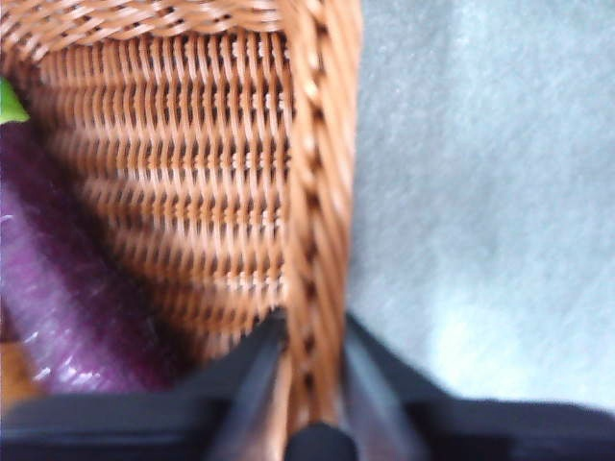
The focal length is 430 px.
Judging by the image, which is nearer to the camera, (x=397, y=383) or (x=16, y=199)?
(x=397, y=383)

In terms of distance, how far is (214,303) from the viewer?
0.546ft

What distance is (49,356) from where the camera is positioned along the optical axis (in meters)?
0.13

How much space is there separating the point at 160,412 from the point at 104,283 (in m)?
0.11

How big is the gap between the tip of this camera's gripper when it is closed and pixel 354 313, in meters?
0.04

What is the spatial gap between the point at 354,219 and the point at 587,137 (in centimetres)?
8.1

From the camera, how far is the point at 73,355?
13.0 centimetres

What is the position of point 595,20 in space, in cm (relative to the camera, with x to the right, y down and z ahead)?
(8.9, -6.7, 13.8)

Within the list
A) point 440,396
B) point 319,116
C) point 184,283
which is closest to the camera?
point 440,396

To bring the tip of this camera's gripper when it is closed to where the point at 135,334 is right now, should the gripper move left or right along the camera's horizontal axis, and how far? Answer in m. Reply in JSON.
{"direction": "left", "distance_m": 0.060}

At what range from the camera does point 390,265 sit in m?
0.16

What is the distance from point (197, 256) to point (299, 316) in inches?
3.02

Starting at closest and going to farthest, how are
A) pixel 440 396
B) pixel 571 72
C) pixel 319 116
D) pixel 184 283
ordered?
pixel 440 396 → pixel 319 116 → pixel 571 72 → pixel 184 283

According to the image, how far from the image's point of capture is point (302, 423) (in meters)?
0.10

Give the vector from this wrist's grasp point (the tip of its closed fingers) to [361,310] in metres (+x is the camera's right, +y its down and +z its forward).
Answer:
(0.018, 0.005, 0.030)

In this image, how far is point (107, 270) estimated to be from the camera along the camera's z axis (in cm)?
15.6

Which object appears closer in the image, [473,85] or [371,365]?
[371,365]

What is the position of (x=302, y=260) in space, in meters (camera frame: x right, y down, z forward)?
(-0.003, 0.008, 0.104)

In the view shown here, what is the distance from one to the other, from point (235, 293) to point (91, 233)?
0.06m

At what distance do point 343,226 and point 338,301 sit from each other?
0.02m

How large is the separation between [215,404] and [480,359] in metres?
0.12

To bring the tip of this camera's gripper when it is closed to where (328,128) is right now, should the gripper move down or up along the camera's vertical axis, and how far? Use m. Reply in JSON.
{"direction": "up", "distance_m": 0.050}

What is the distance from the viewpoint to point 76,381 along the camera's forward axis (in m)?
0.13

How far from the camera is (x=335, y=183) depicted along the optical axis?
0.10 meters

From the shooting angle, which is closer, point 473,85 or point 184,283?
point 473,85

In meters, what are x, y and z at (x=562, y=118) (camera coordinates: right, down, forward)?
(0.081, -0.036, 0.142)

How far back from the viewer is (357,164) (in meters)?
0.16
